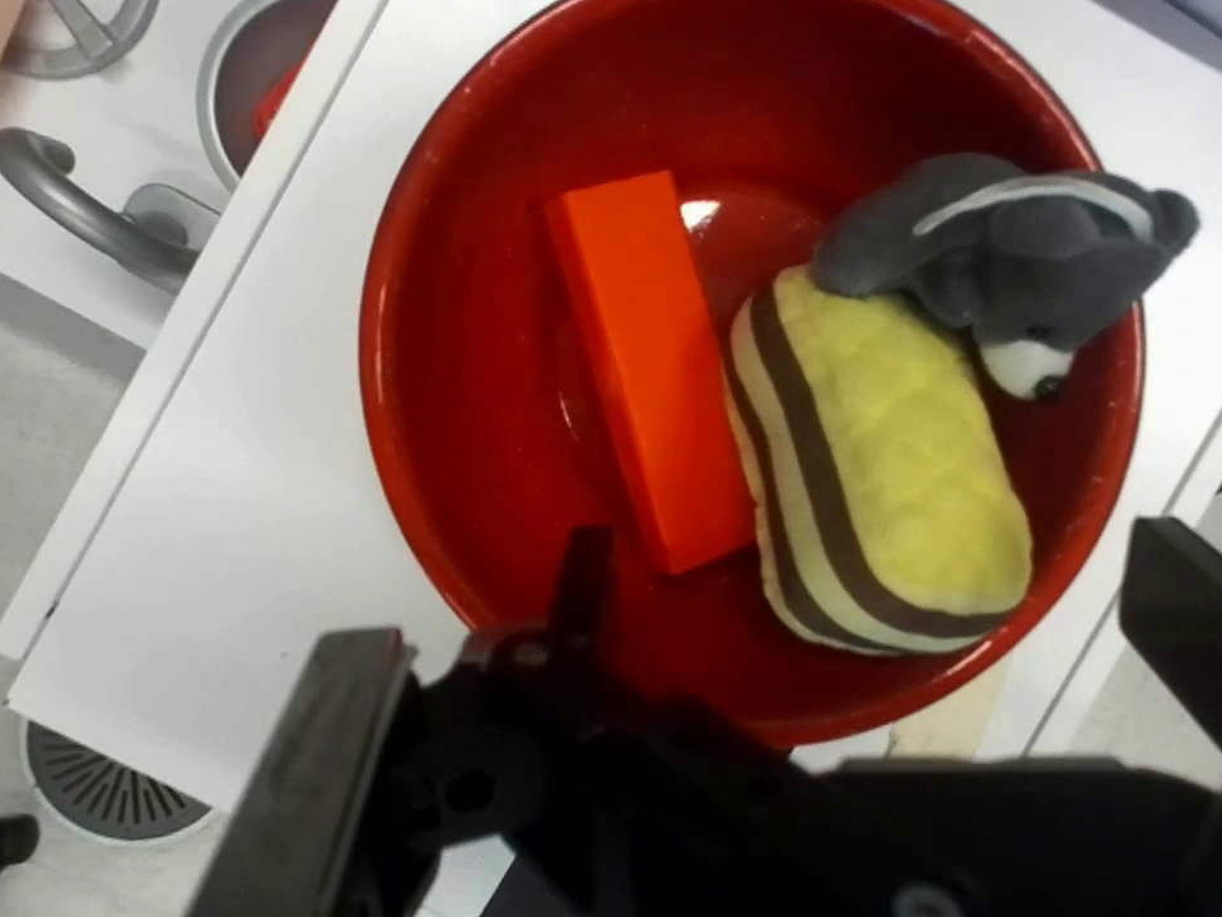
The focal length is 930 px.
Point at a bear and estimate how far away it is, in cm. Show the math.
Location: (1007, 256)
Edges: (892, 182), (1128, 311)
Size in pixels = √((1128 − 892)² + (311 − 182)²) = 269 px
True size ≈ 5.2 cm
Distance = focal length × true size / size in pixels = 930 × 5.2 / 269 = 18.0 cm
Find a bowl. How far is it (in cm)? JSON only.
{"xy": [453, 420], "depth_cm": 20.8}
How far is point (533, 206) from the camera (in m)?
0.214
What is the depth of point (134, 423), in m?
0.232
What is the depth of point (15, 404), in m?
1.030
